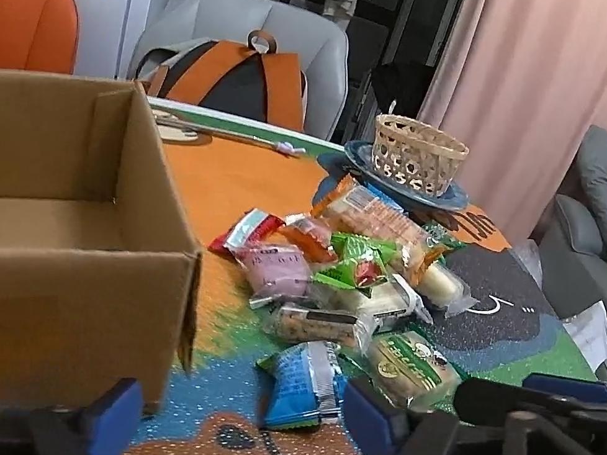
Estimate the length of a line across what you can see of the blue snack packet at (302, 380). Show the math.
Real span ~ 4.3 cm
Edge pixels: (300, 343), (306, 426)
Apparent span = sqrt((306 - 300)**2 + (426 - 343)**2) = 83 px
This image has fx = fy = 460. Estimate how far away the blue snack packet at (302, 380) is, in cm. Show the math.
Distance from the camera = focal length * real span / apparent span = 460 * 4.3 / 83 = 23.8 cm
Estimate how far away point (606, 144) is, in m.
1.60
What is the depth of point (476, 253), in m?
0.46
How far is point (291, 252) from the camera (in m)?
0.31
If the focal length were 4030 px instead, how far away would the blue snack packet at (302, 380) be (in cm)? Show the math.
Distance from the camera = focal length * real span / apparent span = 4030 * 4.3 / 83 = 208.8 cm
